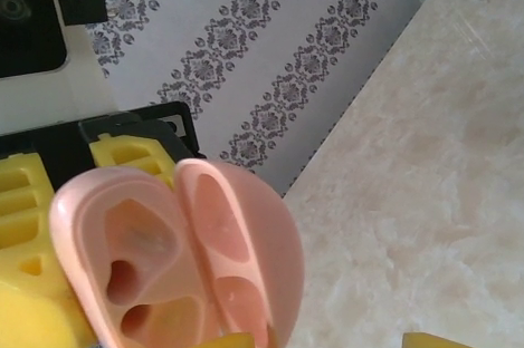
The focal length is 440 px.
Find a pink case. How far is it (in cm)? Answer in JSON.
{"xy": [168, 268], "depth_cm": 8.9}
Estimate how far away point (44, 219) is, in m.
0.107
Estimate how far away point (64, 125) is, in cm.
14.9
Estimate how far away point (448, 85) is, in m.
0.548
